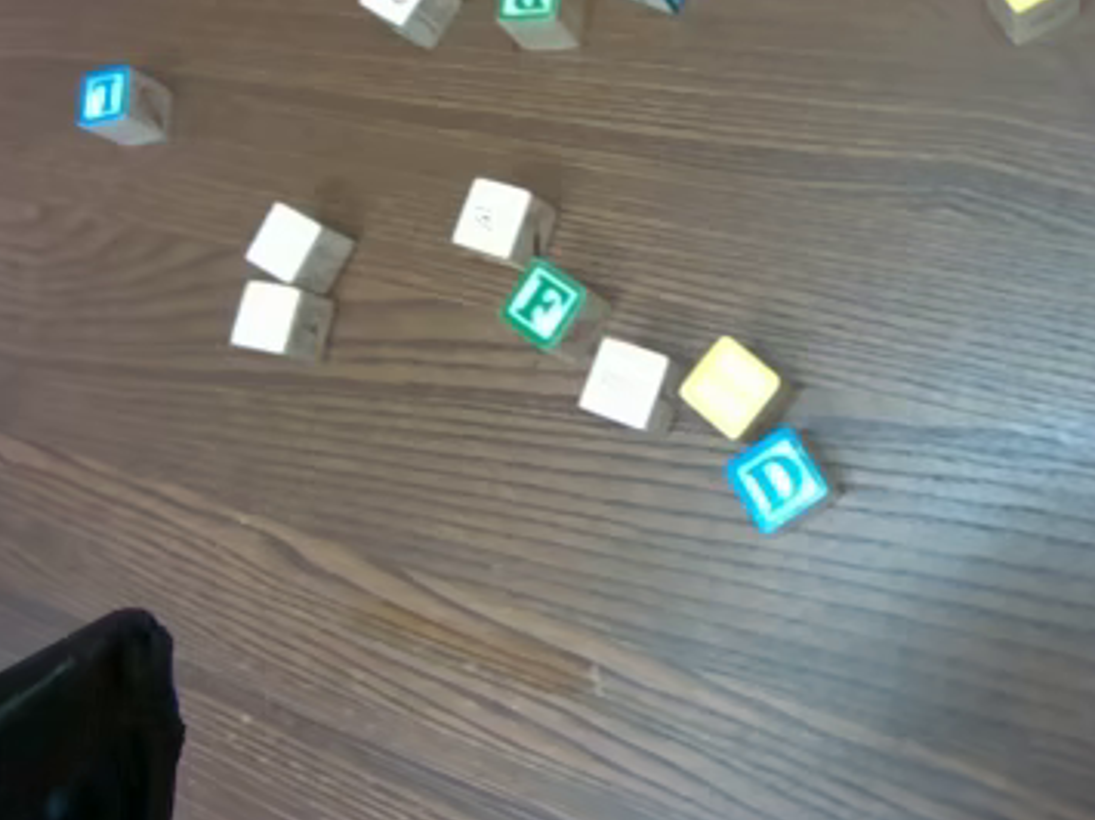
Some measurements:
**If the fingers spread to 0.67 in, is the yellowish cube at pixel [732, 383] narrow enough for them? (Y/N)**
N

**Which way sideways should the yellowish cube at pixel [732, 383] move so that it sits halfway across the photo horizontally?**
left

